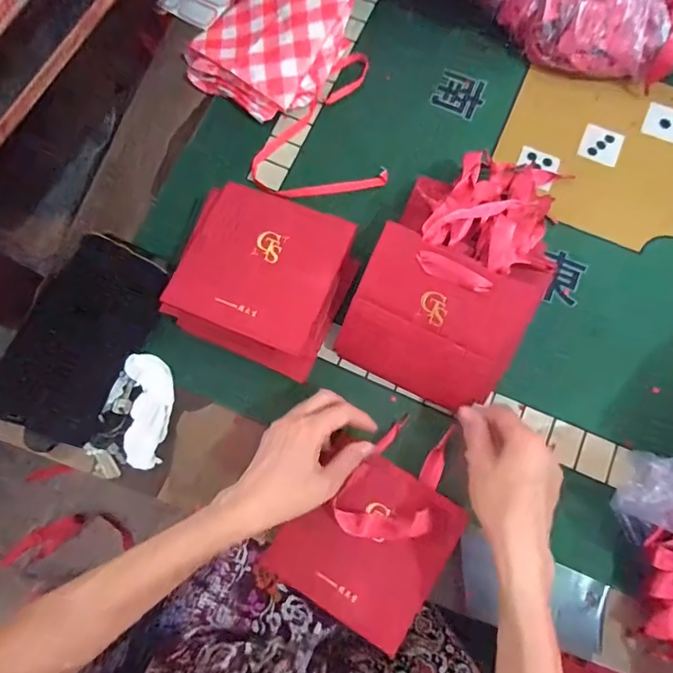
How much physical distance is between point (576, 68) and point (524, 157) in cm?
11.5

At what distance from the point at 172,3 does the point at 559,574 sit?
0.763 metres

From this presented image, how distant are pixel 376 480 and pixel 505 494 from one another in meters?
0.124

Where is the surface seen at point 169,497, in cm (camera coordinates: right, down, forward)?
(-16.0, 15.3, 44.6)

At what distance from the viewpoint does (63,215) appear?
1.714ft

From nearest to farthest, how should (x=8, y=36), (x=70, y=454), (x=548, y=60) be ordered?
(x=8, y=36), (x=70, y=454), (x=548, y=60)

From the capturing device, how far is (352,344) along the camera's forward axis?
445mm

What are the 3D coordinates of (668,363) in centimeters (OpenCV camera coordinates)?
(32.8, 2.7, 45.6)

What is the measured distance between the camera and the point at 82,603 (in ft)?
1.100

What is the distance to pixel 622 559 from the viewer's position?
16.29 inches

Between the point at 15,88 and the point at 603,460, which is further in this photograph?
the point at 603,460

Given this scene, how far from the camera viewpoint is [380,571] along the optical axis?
1.368 ft

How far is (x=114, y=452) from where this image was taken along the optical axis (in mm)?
451

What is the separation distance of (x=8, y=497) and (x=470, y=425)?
3.313ft

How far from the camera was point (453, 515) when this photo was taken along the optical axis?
1.395ft

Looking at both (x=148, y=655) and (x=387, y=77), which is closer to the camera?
(x=148, y=655)

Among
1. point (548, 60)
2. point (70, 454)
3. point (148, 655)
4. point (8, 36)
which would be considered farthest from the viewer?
point (548, 60)

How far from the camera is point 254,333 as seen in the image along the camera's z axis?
41.8 centimetres

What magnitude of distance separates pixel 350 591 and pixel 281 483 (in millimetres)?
129

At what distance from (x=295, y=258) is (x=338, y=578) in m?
0.292

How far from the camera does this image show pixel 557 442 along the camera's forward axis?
44.7 cm

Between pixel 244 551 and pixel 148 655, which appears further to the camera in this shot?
pixel 244 551

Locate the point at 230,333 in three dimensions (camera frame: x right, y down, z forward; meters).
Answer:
(-0.096, -0.003, 0.423)
